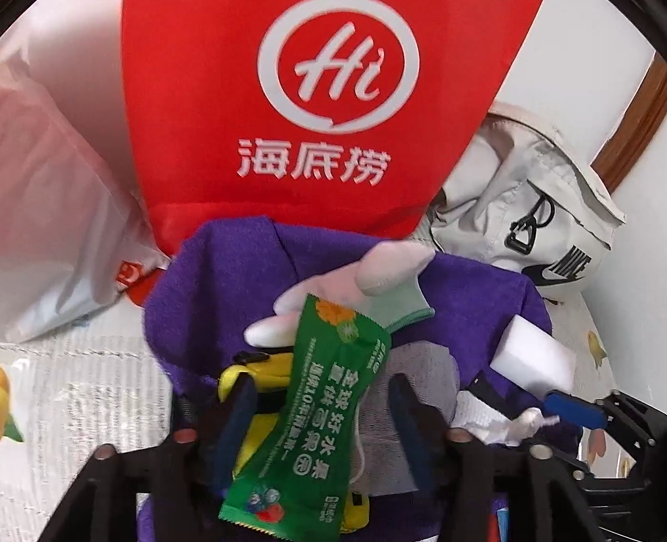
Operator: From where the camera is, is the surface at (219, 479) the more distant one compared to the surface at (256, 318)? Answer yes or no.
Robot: no
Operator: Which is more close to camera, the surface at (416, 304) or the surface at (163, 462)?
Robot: the surface at (163, 462)
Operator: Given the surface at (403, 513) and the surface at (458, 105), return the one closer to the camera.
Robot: the surface at (403, 513)
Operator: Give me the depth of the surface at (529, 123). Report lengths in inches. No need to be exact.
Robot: about 7 inches
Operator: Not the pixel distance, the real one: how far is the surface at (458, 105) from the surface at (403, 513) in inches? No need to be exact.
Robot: about 10 inches
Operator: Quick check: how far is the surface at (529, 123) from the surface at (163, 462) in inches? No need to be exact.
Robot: about 12 inches
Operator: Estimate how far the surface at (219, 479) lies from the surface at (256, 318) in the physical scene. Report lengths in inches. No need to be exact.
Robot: about 5 inches
